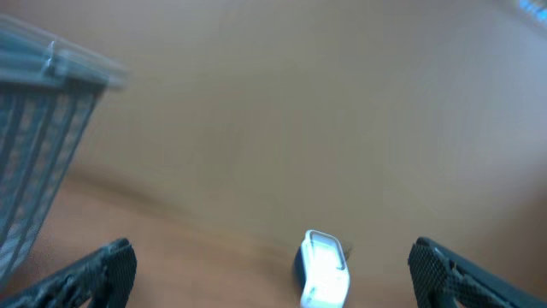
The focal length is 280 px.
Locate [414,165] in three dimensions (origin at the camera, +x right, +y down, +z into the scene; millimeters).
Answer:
(335, 26, 666)

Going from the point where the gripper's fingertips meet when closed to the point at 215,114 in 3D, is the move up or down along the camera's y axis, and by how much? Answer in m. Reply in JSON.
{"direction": "up", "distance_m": 0.120}

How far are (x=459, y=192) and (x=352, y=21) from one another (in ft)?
1.628

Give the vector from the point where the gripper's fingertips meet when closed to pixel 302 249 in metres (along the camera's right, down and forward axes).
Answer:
(0.059, 0.164, 0.484)

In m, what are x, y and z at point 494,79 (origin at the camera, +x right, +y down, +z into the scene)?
(0.510, -0.176, 0.638)

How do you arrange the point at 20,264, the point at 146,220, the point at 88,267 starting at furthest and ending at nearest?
the point at 146,220
the point at 20,264
the point at 88,267

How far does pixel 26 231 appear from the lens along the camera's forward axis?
11.97 inches

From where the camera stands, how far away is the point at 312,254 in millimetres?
563

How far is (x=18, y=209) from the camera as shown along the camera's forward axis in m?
0.264

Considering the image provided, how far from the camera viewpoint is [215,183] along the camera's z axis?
2.037 feet

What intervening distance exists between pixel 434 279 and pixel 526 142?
840 mm

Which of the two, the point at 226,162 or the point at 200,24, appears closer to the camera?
the point at 200,24

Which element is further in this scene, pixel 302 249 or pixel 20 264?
pixel 302 249

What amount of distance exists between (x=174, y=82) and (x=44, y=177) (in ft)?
1.088

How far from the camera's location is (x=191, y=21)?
1.781 ft

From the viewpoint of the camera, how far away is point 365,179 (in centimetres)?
66.0

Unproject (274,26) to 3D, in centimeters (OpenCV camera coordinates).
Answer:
(-0.1, -26.0, 56.3)

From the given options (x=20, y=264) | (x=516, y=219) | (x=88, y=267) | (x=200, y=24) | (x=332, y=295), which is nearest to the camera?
(x=88, y=267)

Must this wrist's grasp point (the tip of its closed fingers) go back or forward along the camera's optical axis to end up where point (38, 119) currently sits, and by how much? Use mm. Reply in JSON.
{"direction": "forward", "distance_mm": 126}

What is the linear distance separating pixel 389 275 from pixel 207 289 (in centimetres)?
50.8

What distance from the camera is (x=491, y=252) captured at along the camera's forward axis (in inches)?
29.79

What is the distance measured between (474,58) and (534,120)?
9.14 inches

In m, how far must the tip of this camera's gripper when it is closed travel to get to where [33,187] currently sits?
0.297

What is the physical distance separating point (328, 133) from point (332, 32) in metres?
0.211

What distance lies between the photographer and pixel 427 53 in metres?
0.609

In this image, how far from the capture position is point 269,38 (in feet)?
1.858

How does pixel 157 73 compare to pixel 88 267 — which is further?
pixel 157 73
